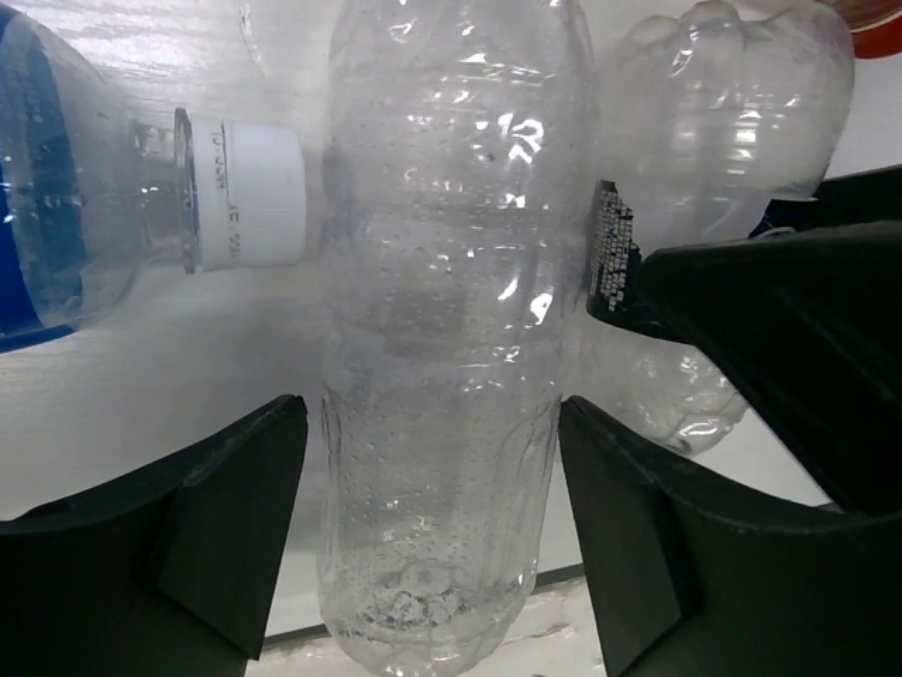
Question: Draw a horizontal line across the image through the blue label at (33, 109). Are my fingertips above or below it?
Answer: below

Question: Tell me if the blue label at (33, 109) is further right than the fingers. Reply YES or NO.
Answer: NO

